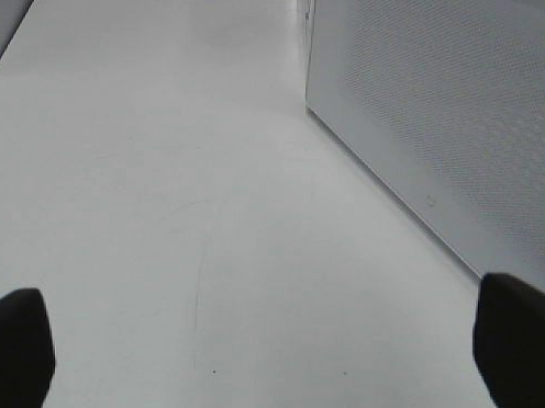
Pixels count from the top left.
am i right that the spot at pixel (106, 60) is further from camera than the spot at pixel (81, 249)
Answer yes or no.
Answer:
Yes
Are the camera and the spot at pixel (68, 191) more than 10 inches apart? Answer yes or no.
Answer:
Yes
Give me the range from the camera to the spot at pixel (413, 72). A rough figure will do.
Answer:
16 inches
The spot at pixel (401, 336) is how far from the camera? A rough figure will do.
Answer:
16 inches
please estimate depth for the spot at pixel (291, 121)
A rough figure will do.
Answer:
21 inches
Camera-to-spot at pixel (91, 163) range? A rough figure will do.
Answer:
20 inches
